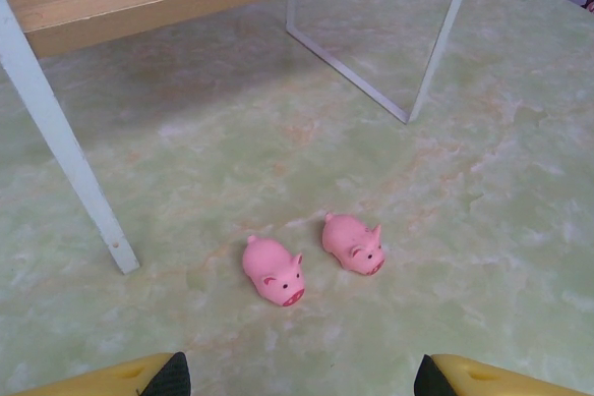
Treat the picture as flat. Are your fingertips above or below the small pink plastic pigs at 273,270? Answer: below
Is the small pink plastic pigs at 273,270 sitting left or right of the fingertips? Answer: left
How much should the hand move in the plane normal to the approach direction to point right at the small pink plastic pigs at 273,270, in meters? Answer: left by 0.021, down by 0.074
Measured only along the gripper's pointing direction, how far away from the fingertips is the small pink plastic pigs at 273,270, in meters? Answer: 0.135
